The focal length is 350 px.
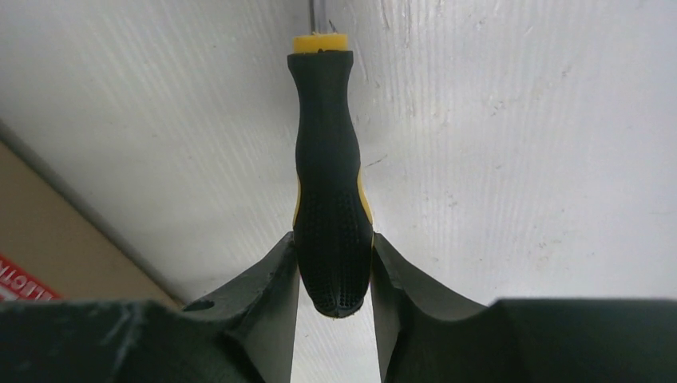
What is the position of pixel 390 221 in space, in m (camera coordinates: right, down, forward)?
(0.031, 0.016, 0.210)

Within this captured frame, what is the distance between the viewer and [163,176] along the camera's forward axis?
0.19m

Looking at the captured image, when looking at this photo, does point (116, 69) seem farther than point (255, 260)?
No

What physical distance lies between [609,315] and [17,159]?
0.743 ft

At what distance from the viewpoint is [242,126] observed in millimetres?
168

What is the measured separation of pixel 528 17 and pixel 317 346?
28.2cm

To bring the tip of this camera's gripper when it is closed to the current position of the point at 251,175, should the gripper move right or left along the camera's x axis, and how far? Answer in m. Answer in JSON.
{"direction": "left", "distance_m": 0.046}

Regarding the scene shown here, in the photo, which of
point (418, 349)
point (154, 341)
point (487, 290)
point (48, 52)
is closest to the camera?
point (154, 341)

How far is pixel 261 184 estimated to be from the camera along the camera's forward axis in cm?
19.1

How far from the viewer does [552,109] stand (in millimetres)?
165

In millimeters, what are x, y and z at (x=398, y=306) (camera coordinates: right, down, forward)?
(13, 25, 78)

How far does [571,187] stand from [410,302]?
0.17 m

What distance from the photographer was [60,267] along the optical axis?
0.17m

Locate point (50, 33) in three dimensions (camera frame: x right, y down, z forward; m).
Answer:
(-0.119, -0.066, 0.140)

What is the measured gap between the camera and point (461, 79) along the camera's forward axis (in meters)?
0.15

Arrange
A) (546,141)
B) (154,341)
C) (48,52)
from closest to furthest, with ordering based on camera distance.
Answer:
1. (154,341)
2. (48,52)
3. (546,141)

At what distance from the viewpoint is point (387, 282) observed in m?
0.10

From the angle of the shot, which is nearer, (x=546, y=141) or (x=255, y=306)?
(x=255, y=306)

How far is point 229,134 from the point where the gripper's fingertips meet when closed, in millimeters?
75

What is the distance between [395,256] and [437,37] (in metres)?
0.10

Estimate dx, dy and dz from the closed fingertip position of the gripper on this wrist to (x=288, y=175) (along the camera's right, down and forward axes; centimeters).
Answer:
(-2.6, -2.8, 3.8)

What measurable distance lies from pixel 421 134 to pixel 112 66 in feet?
0.47

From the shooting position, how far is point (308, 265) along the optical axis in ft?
0.41

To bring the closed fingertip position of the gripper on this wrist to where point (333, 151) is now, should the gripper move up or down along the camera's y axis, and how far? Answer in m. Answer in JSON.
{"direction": "up", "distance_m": 0.032}

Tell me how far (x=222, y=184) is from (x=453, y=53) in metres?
0.13

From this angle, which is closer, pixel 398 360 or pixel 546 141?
pixel 398 360

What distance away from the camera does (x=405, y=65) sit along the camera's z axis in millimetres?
151
